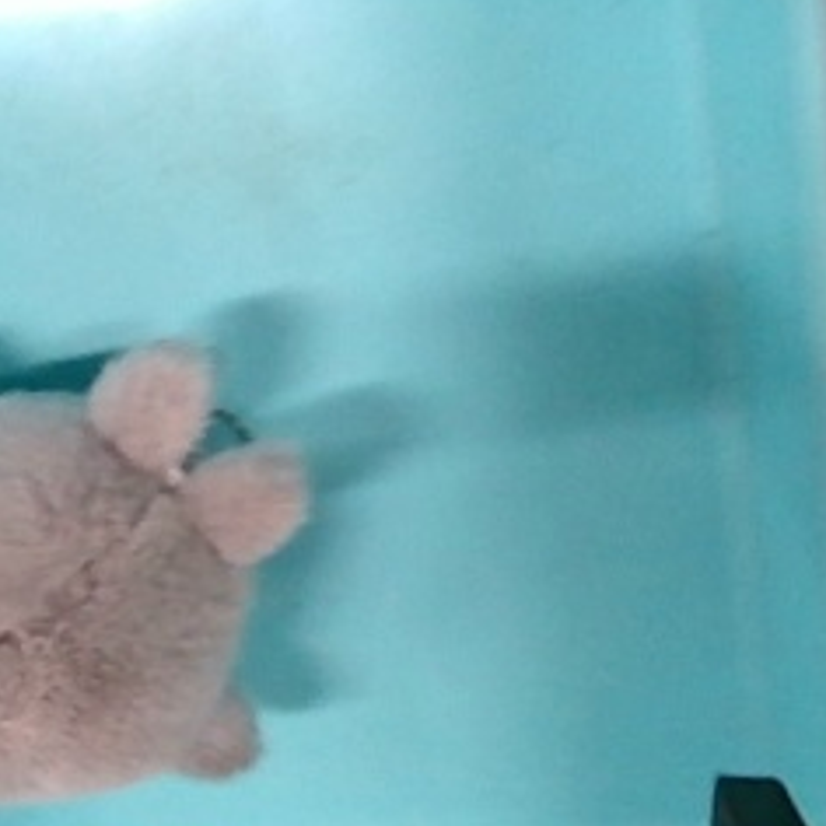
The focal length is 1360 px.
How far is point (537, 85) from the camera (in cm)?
27.5
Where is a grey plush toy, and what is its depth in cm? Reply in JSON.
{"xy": [29, 586], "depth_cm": 25.7}
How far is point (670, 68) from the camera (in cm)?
27.1
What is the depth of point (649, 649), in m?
0.31
